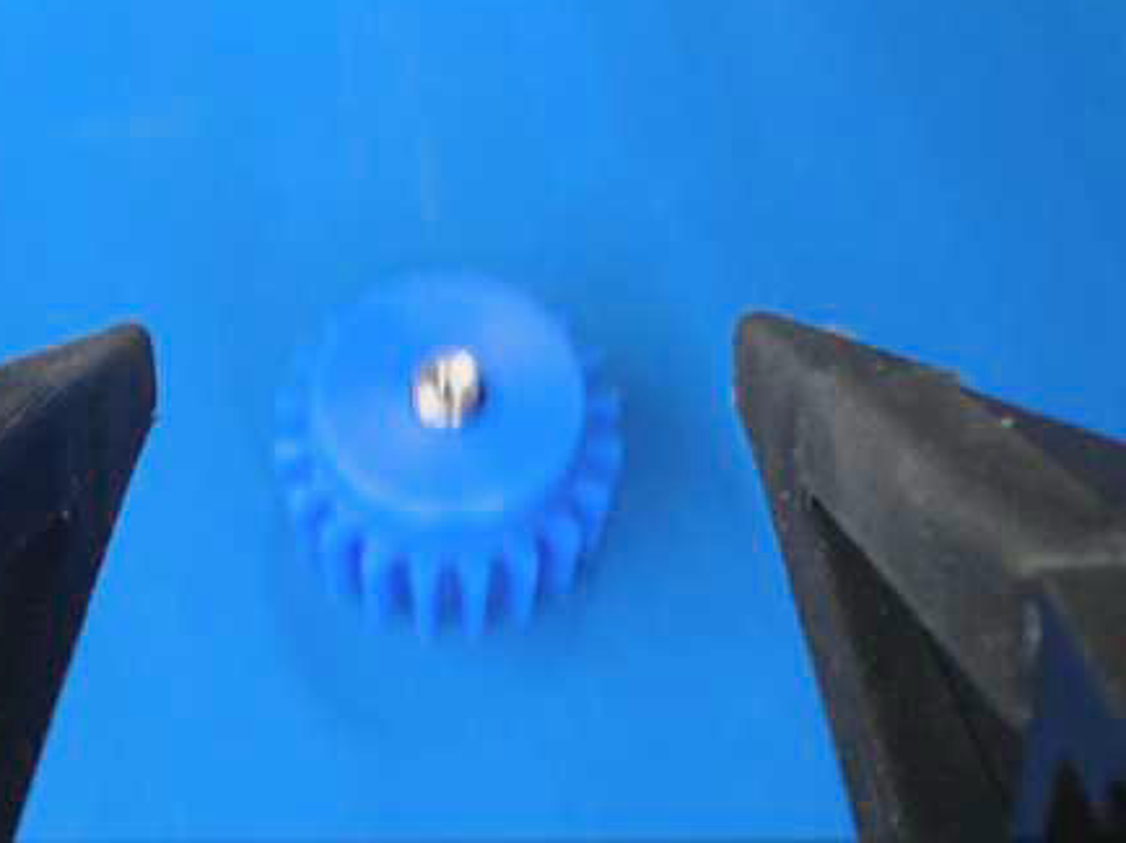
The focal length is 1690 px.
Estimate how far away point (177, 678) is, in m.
0.313
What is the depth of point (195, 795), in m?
0.303
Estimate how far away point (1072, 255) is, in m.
0.360
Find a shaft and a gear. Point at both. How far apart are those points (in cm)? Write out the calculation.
Shaft: pixel (447, 385), depth ≈ 29.3 cm
Gear: pixel (452, 468), depth ≈ 28.8 cm
Difference across the image ≈ 1.4 cm
Depth difference = 29.3 - 28.8 = 0.5 cm
Distance = √(difference across the image² + depth difference²) = √(1.4² + 0.5²) = 1.5 cm
